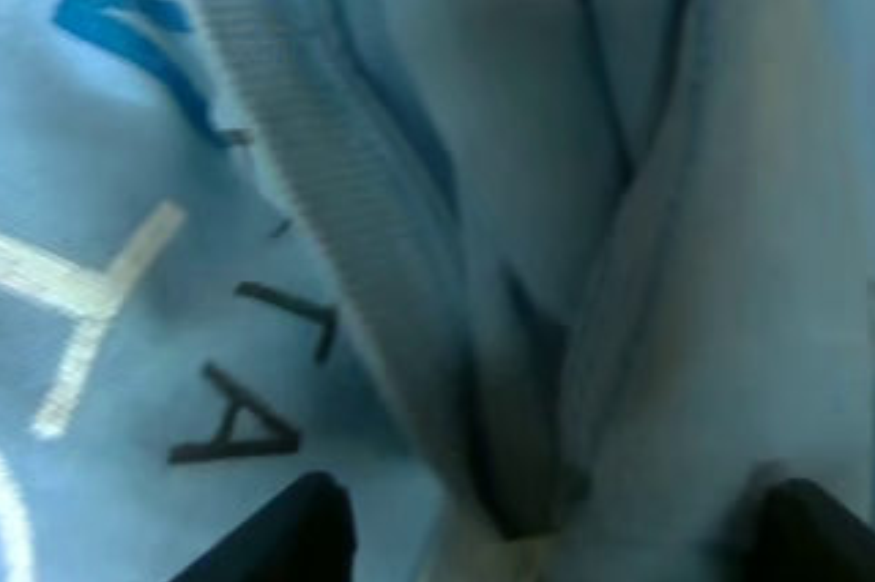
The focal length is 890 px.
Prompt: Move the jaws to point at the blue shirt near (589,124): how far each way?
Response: 0.4cm right; 3.8cm up.

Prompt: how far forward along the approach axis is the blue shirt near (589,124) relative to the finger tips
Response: 2.2cm.

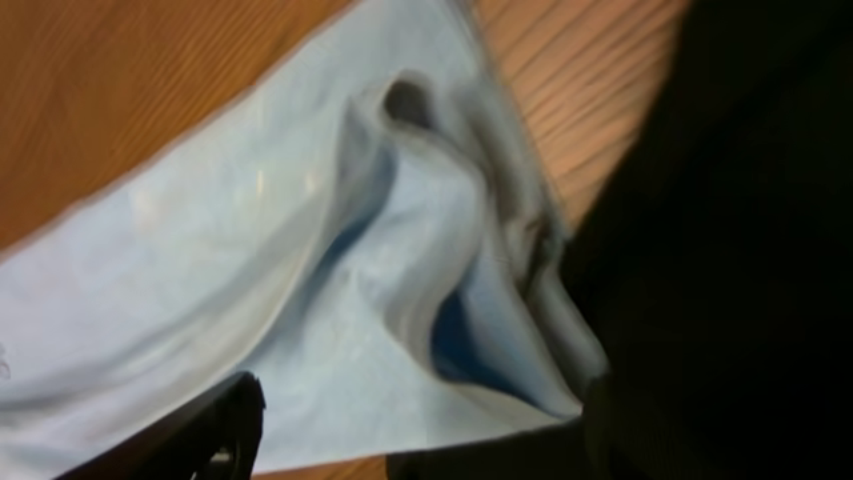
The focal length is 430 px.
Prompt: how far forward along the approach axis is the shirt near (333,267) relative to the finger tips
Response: 11.3cm.

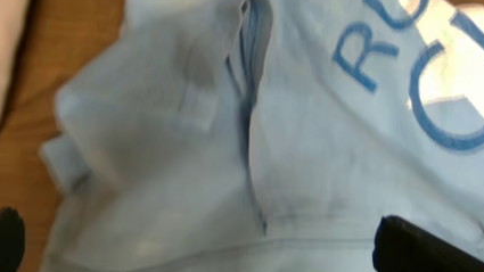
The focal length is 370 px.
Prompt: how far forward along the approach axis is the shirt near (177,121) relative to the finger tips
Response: 9.3cm.

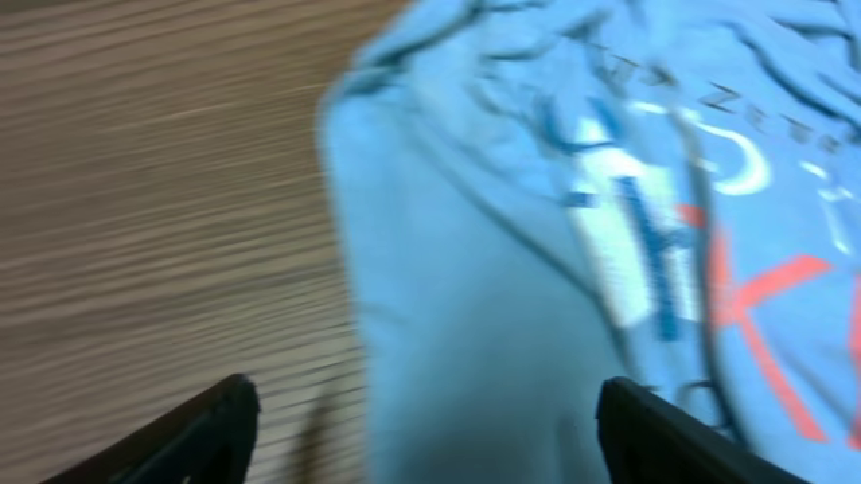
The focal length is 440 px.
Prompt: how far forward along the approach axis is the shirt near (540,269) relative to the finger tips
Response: 6.6cm.

